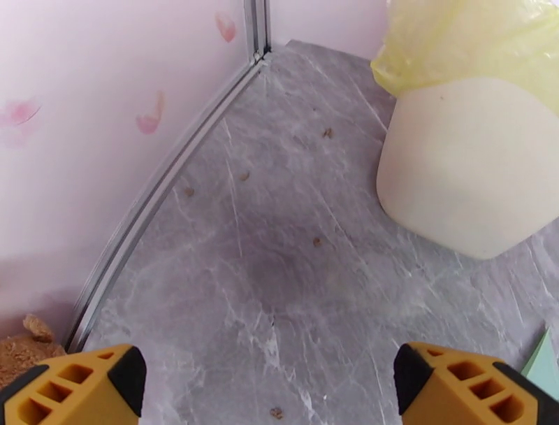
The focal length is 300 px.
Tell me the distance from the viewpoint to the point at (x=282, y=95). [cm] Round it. 38 cm
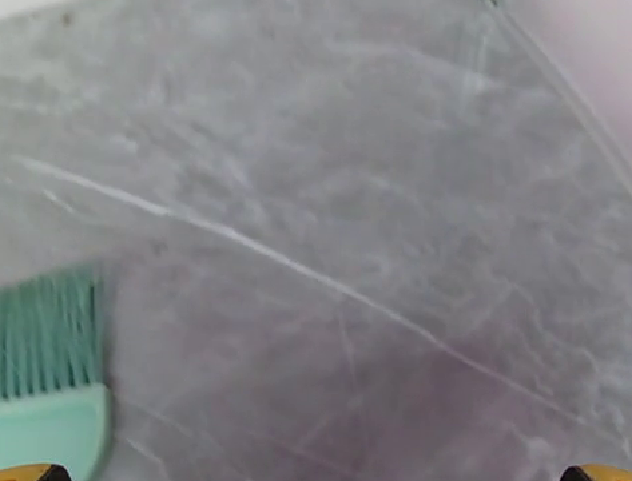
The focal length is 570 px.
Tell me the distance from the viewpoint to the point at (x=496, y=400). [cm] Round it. 22 cm
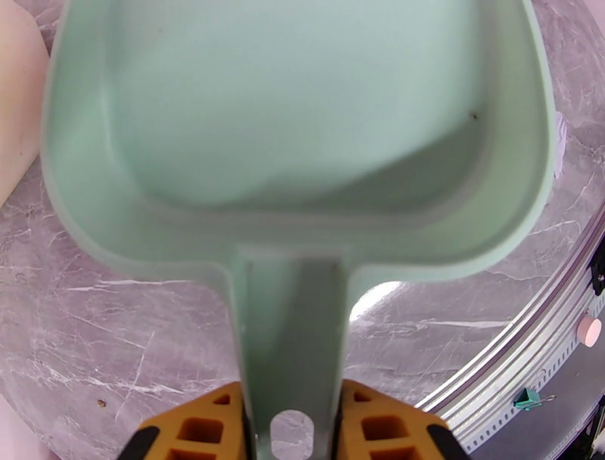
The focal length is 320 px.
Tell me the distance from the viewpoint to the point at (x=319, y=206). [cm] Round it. 9 cm
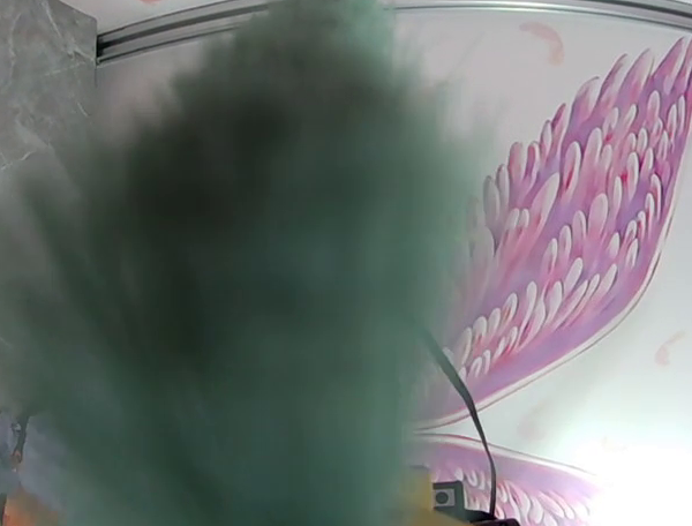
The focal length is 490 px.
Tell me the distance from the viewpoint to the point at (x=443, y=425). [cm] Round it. 58 cm
